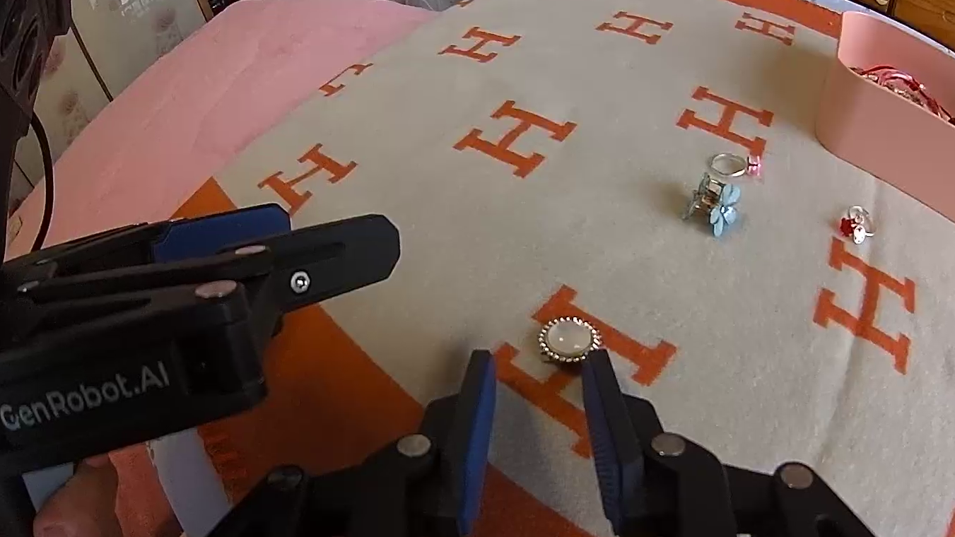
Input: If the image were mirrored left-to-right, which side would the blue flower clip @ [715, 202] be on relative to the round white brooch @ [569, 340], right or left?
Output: left
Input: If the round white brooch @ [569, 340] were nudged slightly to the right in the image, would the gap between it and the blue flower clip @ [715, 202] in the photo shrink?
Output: yes
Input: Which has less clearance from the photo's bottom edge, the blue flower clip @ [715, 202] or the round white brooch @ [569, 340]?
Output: the round white brooch
